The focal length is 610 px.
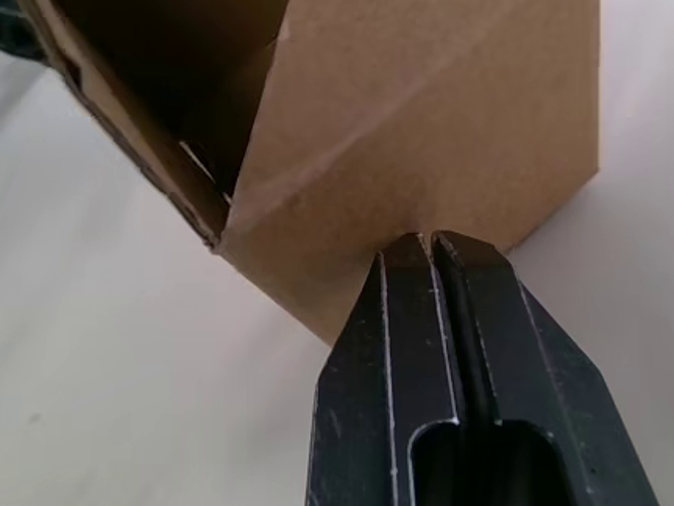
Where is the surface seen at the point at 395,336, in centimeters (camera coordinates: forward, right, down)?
(6.7, 0.6, 0.9)

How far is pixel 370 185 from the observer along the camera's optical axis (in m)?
0.085

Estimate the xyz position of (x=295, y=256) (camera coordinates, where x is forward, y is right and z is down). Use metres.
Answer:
(0.086, -0.006, 0.000)

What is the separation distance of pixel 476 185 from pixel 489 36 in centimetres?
2.6

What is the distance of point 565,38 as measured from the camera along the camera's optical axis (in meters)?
0.090

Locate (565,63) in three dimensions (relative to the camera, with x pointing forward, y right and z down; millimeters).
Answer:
(94, 36, -30)

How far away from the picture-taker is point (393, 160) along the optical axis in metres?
0.084

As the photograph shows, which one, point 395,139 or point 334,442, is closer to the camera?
point 334,442

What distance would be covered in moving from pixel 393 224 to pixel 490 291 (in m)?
0.024

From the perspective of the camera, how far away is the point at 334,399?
6.3 cm

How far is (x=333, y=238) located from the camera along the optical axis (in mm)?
87

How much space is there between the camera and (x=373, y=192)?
0.086m

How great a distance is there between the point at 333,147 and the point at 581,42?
1.82 inches

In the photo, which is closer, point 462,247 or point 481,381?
point 481,381

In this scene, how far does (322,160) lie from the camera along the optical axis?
77 mm

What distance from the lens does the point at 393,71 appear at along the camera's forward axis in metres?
0.077

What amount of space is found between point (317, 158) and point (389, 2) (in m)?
0.021

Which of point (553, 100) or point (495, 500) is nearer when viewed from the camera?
point (495, 500)

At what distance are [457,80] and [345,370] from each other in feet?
0.142

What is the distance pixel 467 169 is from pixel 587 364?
4.0cm

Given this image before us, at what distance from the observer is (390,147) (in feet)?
0.271
